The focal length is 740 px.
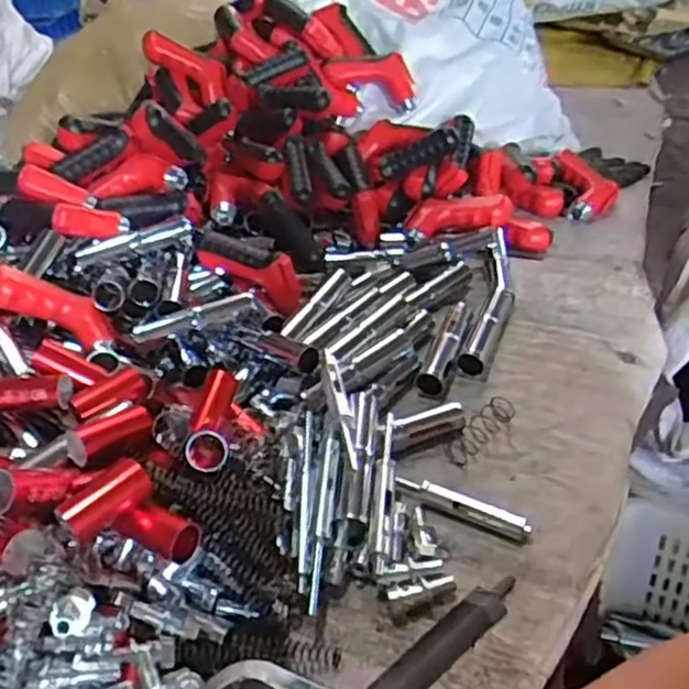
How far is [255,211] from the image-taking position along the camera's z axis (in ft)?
3.032

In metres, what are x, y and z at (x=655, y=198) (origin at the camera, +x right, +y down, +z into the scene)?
(0.432, -0.203, 1.030)

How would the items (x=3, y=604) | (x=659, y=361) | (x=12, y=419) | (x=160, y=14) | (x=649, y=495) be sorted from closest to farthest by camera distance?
1. (x=3, y=604)
2. (x=12, y=419)
3. (x=659, y=361)
4. (x=649, y=495)
5. (x=160, y=14)

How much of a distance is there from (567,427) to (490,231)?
10.89 inches

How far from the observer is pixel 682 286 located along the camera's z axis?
2.861 ft

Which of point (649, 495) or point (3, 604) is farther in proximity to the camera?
point (649, 495)

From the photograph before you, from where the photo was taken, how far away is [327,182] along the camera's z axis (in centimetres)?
93.8

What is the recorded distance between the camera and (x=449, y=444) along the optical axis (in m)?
0.669

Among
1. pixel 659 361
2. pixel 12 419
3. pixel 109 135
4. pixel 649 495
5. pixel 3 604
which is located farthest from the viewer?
pixel 649 495

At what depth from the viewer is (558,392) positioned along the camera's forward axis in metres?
0.710

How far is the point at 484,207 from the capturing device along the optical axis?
0.907 meters

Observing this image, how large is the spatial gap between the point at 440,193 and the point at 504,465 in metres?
0.470

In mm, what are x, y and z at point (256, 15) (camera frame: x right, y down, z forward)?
(-135, -506, 1112)

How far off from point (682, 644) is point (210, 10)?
1.138 metres

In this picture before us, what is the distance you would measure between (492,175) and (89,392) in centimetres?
62.8

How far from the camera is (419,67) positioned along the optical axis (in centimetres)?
105.5

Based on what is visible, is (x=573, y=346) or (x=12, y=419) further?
(x=573, y=346)

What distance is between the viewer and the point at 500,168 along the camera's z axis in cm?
99.7

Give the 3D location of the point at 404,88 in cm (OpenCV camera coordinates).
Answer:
(8.7, -37.2, 105.9)

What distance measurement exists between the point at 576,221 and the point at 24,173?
67.7 centimetres

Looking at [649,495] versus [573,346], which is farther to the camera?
[649,495]

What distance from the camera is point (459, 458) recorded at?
26.02 inches

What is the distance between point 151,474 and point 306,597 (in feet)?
0.479
